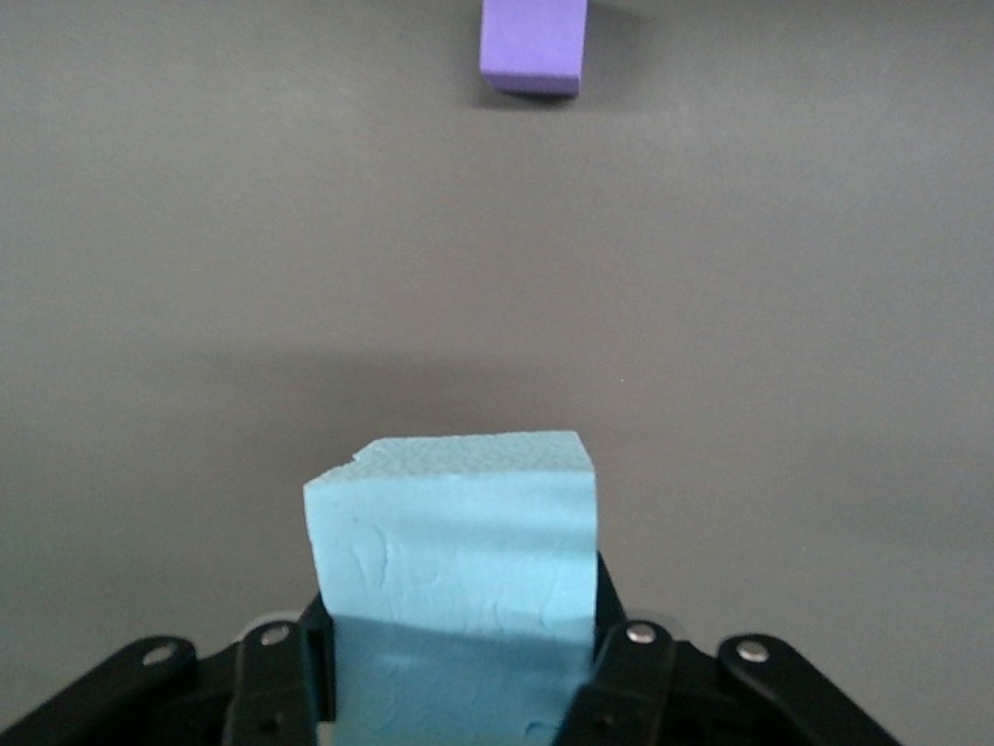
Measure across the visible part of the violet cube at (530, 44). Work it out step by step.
Physical size ≈ 6.0 cm
Edges: (482, 42), (583, 48)
Size in the image = √((583 - 482)² + (48 - 42)²) = 101 px
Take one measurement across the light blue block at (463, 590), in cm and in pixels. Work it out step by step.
Physical size ≈ 6.5 cm
Edges: (321, 597), (596, 585)
Size in the image = √((596 - 321)² + (597 - 585)²) = 275 px
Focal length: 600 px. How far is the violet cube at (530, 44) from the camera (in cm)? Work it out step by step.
Depth = focal length · physical size / size in the image = 600 · 6.0 / 101 = 35.6 cm
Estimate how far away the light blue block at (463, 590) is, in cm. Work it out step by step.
Depth = focal length · physical size / size in the image = 600 · 6.5 / 275 = 14.2 cm
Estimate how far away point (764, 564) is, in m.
0.480
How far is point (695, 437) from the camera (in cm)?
46.2
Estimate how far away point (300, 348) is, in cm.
48.6
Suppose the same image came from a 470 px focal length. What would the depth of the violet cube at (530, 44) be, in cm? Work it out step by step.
Depth = focal length · physical size / size in the image = 470 · 6.0 / 101 = 27.9 cm
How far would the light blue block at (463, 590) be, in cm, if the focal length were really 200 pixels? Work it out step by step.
Depth = focal length · physical size / size in the image = 200 · 6.5 / 275 = 4.7 cm
